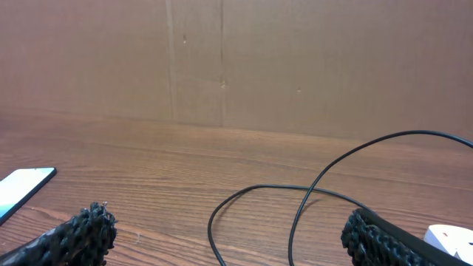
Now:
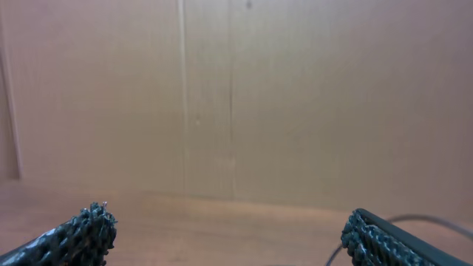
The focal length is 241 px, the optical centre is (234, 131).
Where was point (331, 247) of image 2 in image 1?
[319, 168]
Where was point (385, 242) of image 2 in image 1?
on the gripper
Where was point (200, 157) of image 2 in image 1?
[189, 81]
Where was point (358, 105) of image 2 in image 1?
[364, 22]
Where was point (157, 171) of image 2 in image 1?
[144, 96]
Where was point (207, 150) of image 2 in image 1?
[196, 73]
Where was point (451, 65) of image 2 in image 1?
out of view
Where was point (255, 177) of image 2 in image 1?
[246, 103]
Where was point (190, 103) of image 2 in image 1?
[175, 19]
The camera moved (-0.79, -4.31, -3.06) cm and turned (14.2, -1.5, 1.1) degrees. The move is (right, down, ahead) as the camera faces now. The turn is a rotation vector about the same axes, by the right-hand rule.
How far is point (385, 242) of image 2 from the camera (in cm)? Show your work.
In image 1: it moves with the camera, so can't triangulate
Depth by eye ≈ 7.3 cm
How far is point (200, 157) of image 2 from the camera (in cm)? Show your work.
In image 1: (189, 81)
Lens distortion: small
Without the rotation = (189, 81) rotated by (-14.2, 1.5, -1.1) degrees = (196, 142)
Parallax in y = 142 - 157 = -15 px
Pixels from centre = 142 - 131 = 11 px
Depth = (focal length * move down - pixels from centre * move ahead) / parallax = (241 * (-4.31) - 11 * (-3.06)) / (-15) = (-1038.71 - (-33.66)) / (-15) = -1005.05 / (-15) = 67.0 cm
